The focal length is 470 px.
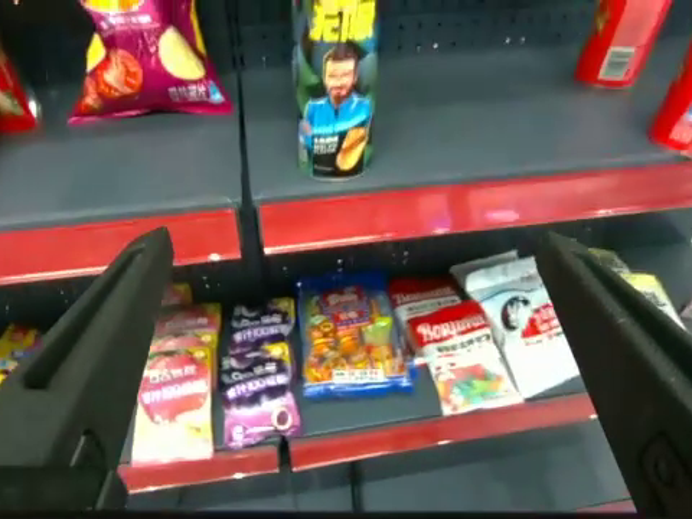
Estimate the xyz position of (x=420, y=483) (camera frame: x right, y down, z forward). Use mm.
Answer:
(164, 488, 1008)

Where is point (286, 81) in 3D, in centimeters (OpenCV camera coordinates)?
(-6.9, -21.0, 55.5)

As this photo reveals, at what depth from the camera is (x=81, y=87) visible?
0.550 m

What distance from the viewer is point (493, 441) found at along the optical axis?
1080 mm

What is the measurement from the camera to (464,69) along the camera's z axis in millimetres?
591

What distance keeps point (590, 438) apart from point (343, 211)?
1.036 meters

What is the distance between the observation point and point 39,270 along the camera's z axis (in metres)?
0.358

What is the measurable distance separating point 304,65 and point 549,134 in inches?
9.80

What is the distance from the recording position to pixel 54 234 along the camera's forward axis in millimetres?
349

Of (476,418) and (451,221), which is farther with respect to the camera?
(476,418)

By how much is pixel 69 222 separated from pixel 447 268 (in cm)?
69.5

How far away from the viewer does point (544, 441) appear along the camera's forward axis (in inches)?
43.04

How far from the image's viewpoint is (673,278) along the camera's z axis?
0.921 meters

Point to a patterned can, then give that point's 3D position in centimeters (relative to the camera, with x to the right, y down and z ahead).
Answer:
(335, 87), at (-0.7, -12.6, 34.6)

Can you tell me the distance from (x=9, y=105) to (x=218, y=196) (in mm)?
286

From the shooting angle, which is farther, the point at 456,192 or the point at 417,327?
the point at 417,327

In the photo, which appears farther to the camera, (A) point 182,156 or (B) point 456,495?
(B) point 456,495

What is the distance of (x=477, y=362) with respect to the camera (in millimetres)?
723
